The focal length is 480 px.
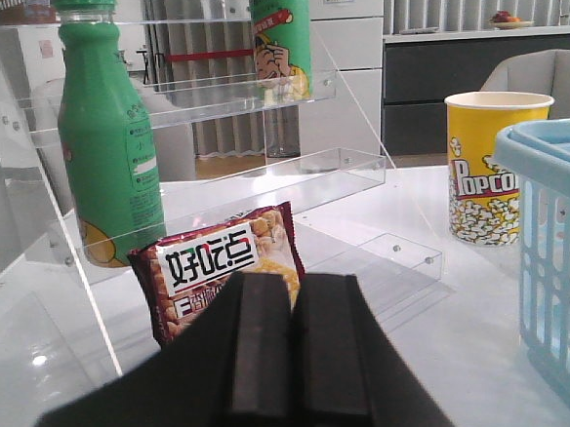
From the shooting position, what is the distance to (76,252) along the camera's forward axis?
354 millimetres

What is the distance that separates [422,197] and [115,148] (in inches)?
21.91

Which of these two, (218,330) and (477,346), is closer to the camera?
(218,330)

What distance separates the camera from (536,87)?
5.383ft

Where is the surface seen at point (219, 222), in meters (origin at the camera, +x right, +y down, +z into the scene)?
(-0.055, 0.008, 0.402)

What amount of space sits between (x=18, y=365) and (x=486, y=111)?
53.4 cm

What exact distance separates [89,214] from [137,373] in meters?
0.321

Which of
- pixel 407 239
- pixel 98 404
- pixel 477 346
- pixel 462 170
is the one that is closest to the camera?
pixel 98 404

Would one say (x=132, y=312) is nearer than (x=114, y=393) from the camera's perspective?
No

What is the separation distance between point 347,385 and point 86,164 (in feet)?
1.064

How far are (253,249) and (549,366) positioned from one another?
9.70 inches

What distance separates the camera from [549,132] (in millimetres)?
384

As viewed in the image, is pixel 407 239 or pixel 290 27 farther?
pixel 407 239

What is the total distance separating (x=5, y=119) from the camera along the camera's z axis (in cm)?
42.4

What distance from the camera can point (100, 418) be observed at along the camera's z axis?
62 millimetres

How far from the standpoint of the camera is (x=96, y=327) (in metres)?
0.489

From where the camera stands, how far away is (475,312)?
471 millimetres

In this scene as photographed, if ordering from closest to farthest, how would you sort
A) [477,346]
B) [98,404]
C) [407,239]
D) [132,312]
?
[98,404] < [477,346] < [132,312] < [407,239]

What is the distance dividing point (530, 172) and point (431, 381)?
183 millimetres

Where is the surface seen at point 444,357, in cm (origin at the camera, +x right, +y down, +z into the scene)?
(13.7, 12.3, 41.3)

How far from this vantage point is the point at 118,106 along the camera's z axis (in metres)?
0.348

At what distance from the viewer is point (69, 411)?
2.47 inches

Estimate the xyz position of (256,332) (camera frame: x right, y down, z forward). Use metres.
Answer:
(-0.005, 0.022, 0.091)
